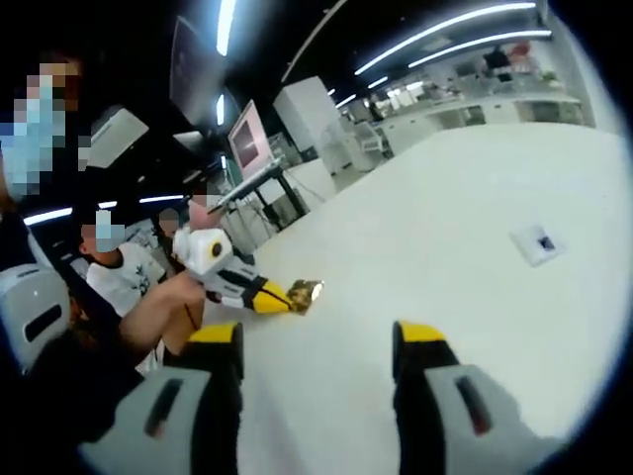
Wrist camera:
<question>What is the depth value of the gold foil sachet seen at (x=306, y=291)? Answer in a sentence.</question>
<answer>Along the camera's viewing axis, the gold foil sachet seen at (x=306, y=291) is 29.8 cm out.</answer>
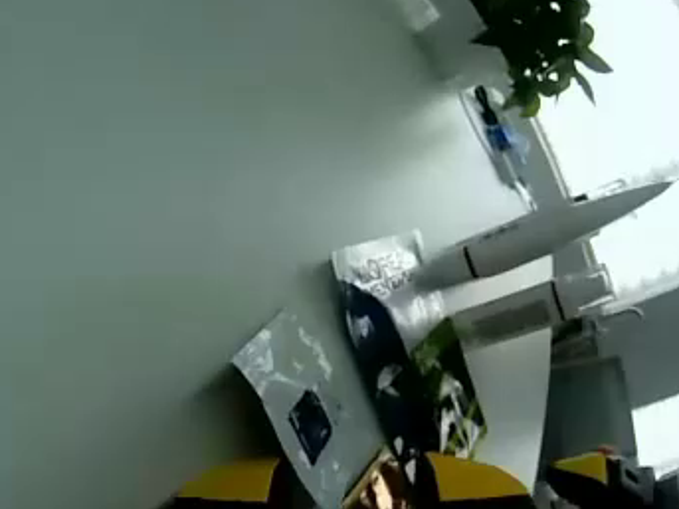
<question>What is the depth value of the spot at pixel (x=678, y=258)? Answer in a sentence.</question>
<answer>Along the camera's viewing axis, the spot at pixel (x=678, y=258) is 168.3 cm out.</answer>
